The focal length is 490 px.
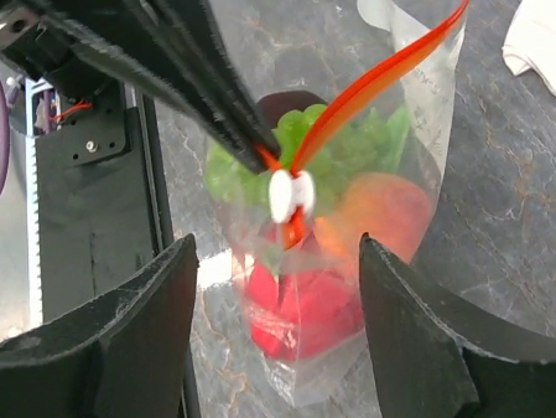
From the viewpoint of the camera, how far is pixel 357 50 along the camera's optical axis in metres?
0.458

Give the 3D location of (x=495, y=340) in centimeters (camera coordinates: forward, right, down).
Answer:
(7.6, 3.4, 2.0)

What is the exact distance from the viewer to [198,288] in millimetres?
426

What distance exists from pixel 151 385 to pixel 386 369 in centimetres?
5.1

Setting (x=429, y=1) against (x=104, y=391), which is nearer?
(x=104, y=391)

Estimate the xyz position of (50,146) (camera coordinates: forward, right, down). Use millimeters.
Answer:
(502, -237, -65)

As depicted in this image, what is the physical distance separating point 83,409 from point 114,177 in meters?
0.435

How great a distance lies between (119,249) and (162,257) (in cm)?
34.2

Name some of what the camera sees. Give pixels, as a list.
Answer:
- orange fruit (385, 213)
- pink-red dragon fruit (305, 302)

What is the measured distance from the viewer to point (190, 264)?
5.33 inches

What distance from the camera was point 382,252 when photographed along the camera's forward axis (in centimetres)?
13.2

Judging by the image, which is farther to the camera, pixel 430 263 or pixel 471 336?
pixel 430 263

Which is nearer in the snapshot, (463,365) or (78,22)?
(463,365)

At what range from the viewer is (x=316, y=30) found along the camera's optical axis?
47.5 cm

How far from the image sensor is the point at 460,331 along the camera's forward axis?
8.0 cm

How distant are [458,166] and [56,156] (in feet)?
1.288

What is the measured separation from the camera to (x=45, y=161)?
0.499 m

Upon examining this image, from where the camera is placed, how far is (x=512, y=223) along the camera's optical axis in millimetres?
382
